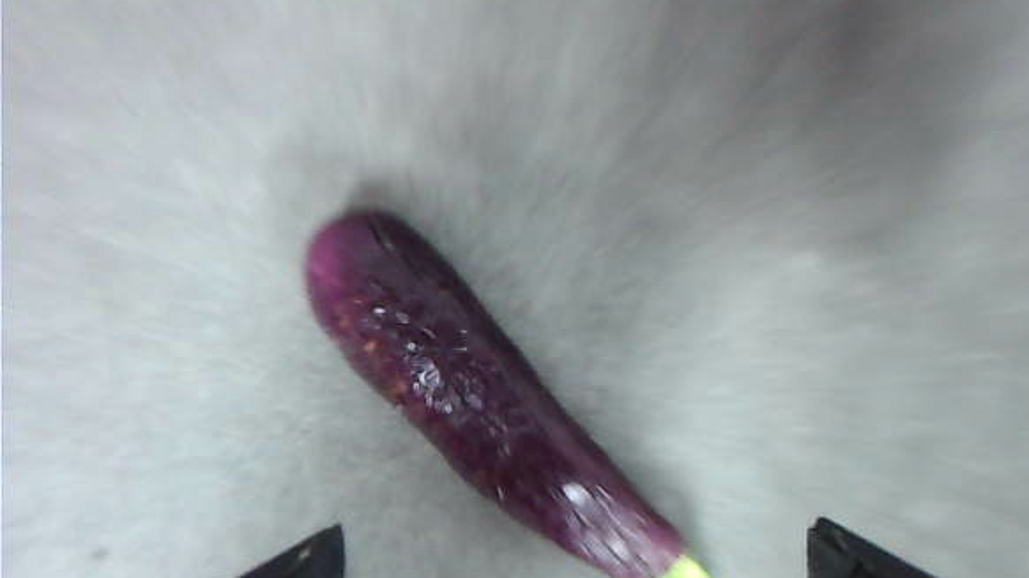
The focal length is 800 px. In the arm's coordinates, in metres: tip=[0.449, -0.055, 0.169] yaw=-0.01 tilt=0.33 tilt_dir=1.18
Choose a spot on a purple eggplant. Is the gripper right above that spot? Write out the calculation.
Purple eggplant: pixel (485, 419)
Where the gripper would land: (532, 455)
Error right in the picture ≈ -0.014 m
Error up in the picture ≈ 0.012 m
Picture right, in the arm's axes = (cos(yaw), sin(yaw)) = (cos(-0.01), sin(-0.01)) = (1.000, -0.010)
Picture up, in the arm's axes = (-sin(yaw), cos(yaw)) = (0.010, 1.000)
Move = error right · picture right + error up · picture up = -0.014 · (1.000, -0.010) + 0.012 · (0.010, 1.000) = (-0.014, 0.012) m
Target = tip + move = (0.449, -0.055) + (-0.014, 0.012) = (0.435, -0.043) m
Distance to move = √((-0.014)² + 0.012²) = 0.018 m
Lined up (within 0.02 m)? 0.018 < 0.02, so yes
